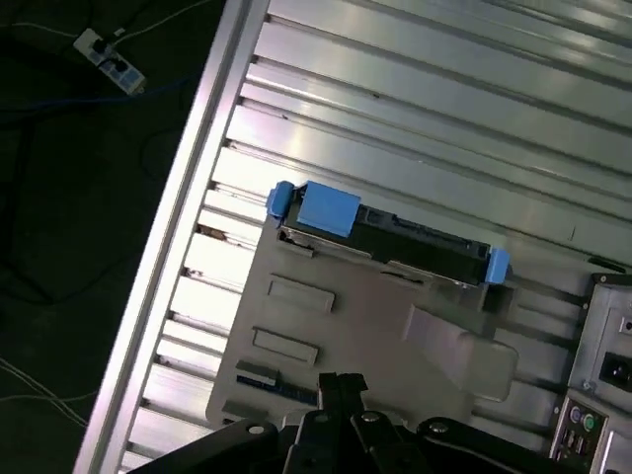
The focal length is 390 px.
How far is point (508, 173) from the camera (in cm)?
34.7
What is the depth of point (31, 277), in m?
1.16
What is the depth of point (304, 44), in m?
0.35
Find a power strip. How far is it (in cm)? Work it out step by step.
Pixel: (128, 79)
Opposite edges: (81, 36), (142, 91)
Apparent span = sqrt((142 - 81)**2 + (91 - 36)**2) = 82 px
Physical span ~ 24.6 cm
Distance = focal length * physical span / apparent span = 390 * 24.6 / 82 = 117.0 cm
